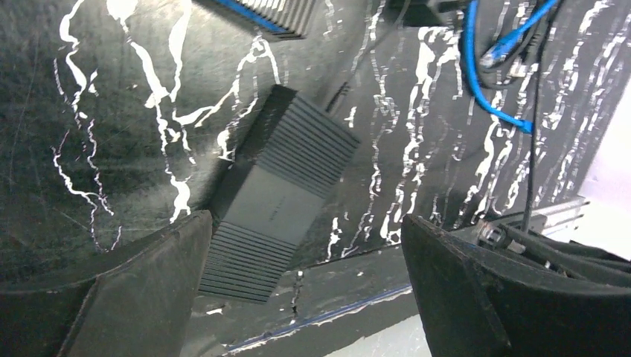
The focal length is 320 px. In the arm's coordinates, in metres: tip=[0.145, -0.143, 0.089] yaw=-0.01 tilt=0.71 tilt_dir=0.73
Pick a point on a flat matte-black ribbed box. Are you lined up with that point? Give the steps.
Flat matte-black ribbed box: pixel (279, 193)
Where the gripper would land if lowered vertically: (254, 177)
Offset right in the picture ≈ 0.016 m
Offset up in the picture ≈ -0.015 m
Picture right, in the arm's axes = (cos(yaw), sin(yaw)) = (cos(-0.01), sin(-0.01)) = (1.000, -0.010)
Picture up, in the arm's axes = (-sin(yaw), cos(yaw)) = (0.010, 1.000)
Move = offset right × picture right + offset up × picture up = 0.016 × (1.000, -0.010) + (-0.015) × (0.010, 1.000) = (0.016, -0.015) m
Goal = tip + move = (0.145, -0.143) + (0.016, -0.015) = (0.161, -0.158) m
Distance to move = √(0.016² + (-0.015)²) = 0.022 m
Lined up (within 0.02 m)? 0.022 ≥ 0.02, so no
